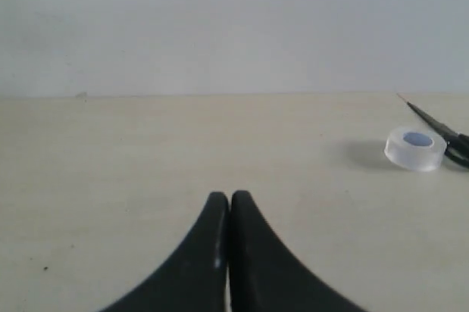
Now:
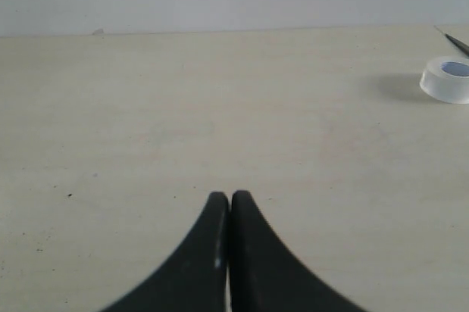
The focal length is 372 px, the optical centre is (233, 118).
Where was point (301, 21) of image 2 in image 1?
[275, 88]
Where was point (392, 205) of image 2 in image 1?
[360, 276]
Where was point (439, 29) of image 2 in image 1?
[402, 96]
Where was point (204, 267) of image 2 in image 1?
on the gripper
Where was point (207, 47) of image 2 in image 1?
[186, 111]
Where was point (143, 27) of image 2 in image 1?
[125, 91]
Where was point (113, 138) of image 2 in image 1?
[91, 207]
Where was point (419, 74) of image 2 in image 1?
[384, 142]
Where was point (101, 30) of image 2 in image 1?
[83, 93]
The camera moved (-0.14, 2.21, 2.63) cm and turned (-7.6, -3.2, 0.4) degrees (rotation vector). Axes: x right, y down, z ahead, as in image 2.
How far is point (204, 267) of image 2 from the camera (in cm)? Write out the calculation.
Same point in image 1: it moves with the camera, so can't triangulate
Depth by eye: about 7.5 cm
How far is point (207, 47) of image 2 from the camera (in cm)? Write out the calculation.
Same point in image 1: (186, 111)
Lens distortion: small
Corrected for the turn = (186, 111) rotated by (7.6, 3.2, -0.4) degrees = (206, 62)
Disparity in y = 62 - 47 = 15 px
Pixels from centre = 62 - 118 = -56 px
Depth = (focal length * move down - pixels from centre * move ahead) / disparity = (372 * 2.21 - (-56) * 2.63) / 15 = (822.12 - (-147.28)) / 15 = 969.4 / 15 = 64.6 cm
